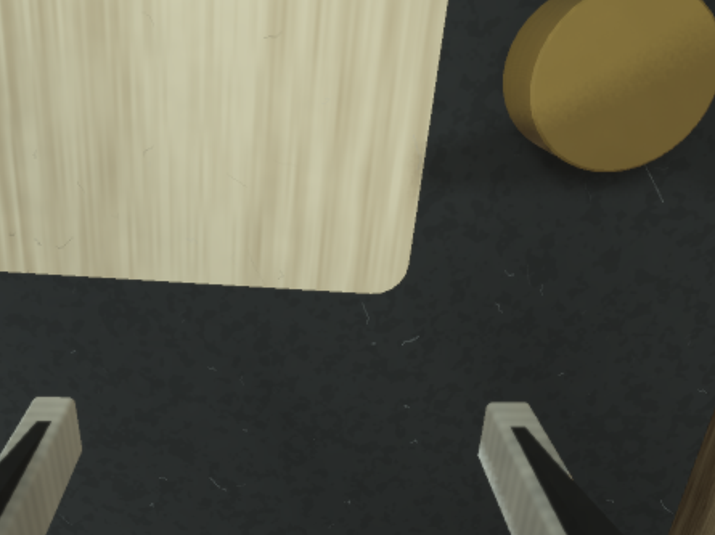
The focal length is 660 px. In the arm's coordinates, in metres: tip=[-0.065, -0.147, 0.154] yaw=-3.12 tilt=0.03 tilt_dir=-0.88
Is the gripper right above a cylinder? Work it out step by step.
Cylinder: pixel (614, 73)
Where the gripper would land: (286, 226)
Gap right in the image ≈ 0.080 m
Gap up in the image ≈ 0.048 m
Image right, in the arm's axes = (cos(yaw), sin(yaw)) = (cos(-3.12), sin(-3.12)) = (-1.000, -0.022)
Image up, in the arm's axes = (-sin(yaw), cos(yaw)) = (0.022, -1.000)
Move = gap right × image right + gap up × image up = 0.080 × (-1.000, -0.022) + 0.048 × (0.022, -1.000) = (-0.079, -0.050) m
Target = tip + move = (-0.065, -0.147) + (-0.079, -0.050) = (-0.144, -0.197) m
Distance to move = √((-0.079)² + (-0.050)²) = 0.093 m
Lined up (within 0.02 m)? 0.093 ≥ 0.02, so no
